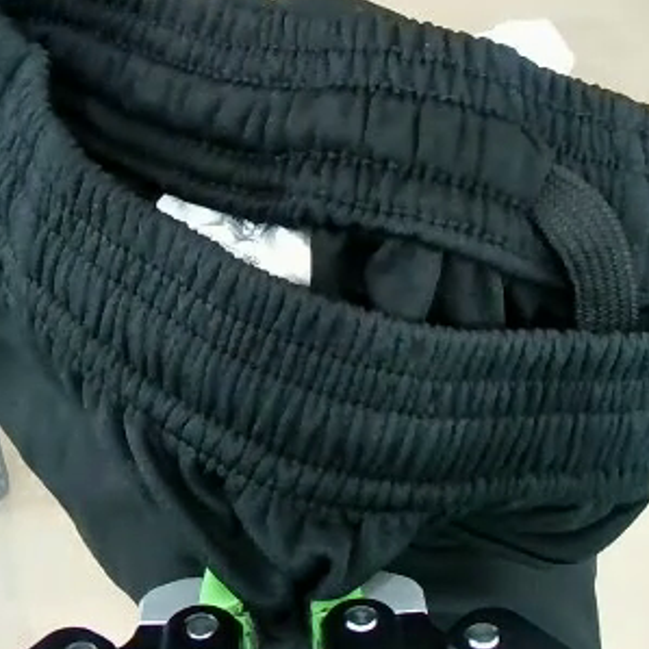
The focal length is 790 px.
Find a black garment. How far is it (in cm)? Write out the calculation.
Position in the image: (448, 415)
Endpoints: (210, 566), (391, 13)
Apparent span = sqrt((391 - 210)^2 + (566 - 13)^2) = 582 px
True span ≈ 8.7 cm
Distance from the camera = focal length * true span / apparent span = 790 * 8.7 / 582 = 11.8 cm
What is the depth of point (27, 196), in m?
0.112
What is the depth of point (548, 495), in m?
0.122
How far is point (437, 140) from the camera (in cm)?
10.8
